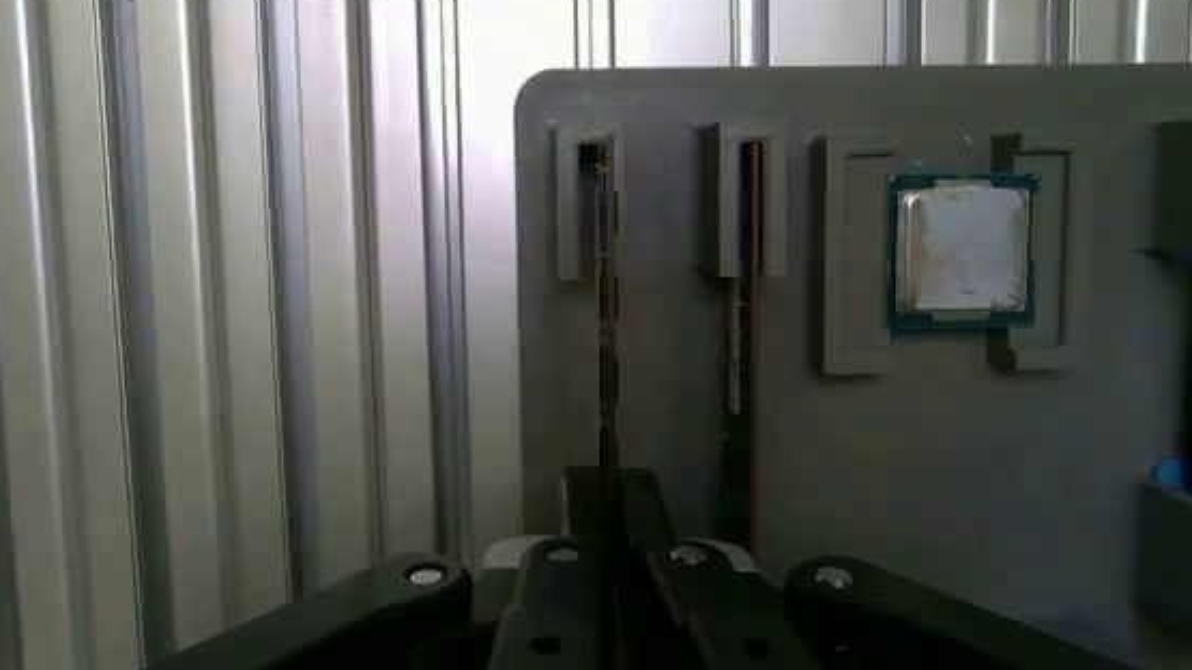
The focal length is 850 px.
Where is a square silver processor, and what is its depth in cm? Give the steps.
Position in the image: (961, 228)
Edge pixels: (963, 181), (963, 318)
Size in pixels = 318 - 181 = 137 px
True size: about 3.3 cm
Distance from the camera = focal length * true size / size in pixels = 850 * 3.3 / 137 = 20.5 cm
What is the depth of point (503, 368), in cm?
21.7
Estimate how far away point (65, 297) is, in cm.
21.5
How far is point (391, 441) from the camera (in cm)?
22.0
